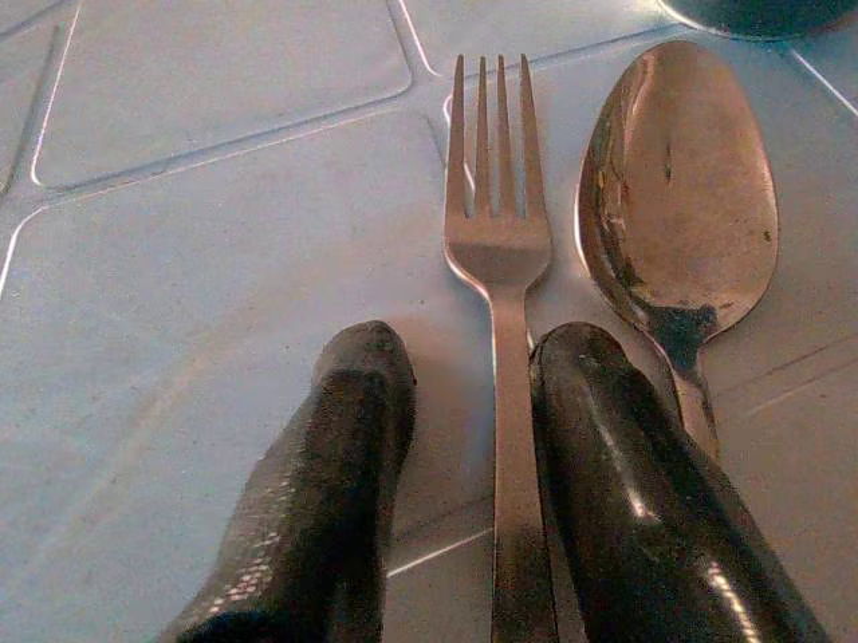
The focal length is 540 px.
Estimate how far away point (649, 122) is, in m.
0.111
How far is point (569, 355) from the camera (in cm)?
9.1
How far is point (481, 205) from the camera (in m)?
0.120
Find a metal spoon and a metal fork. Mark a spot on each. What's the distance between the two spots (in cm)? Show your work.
Metal spoon: pixel (677, 188), depth ≈ 10.9 cm
Metal fork: pixel (496, 241), depth ≈ 11.4 cm
Difference across the image ≈ 3.7 cm
Depth difference = 11.4 - 10.9 = 0.5 cm
Total distance = √(difference across the image² + depth difference²) = √(3.7² + 0.5²) = 3.7 cm
